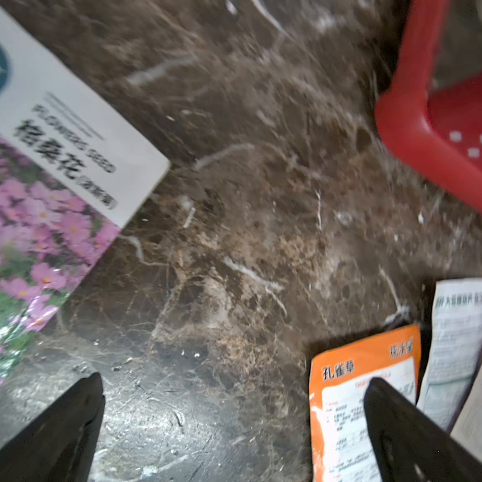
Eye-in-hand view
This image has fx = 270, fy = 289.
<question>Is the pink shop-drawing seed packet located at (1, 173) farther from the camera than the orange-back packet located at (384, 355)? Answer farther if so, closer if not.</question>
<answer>Closer.</answer>
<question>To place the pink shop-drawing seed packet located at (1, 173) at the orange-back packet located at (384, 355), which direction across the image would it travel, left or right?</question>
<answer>Right.</answer>
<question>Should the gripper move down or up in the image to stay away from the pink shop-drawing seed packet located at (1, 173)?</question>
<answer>Down.</answer>
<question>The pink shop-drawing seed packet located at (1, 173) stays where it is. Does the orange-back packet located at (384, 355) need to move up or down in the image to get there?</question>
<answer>Up.</answer>
